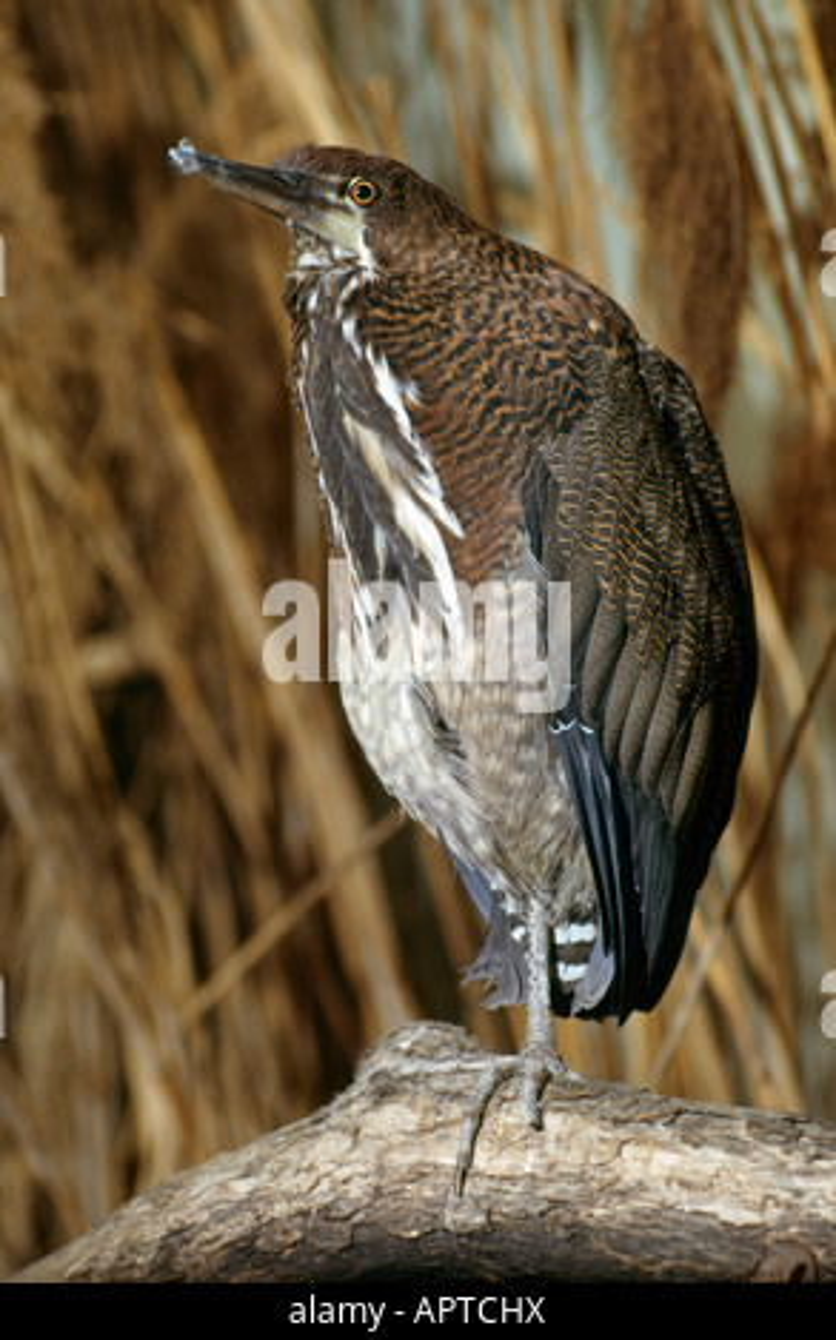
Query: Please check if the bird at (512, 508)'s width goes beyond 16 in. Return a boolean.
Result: False
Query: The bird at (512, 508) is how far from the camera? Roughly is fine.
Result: Looks like 37 in.
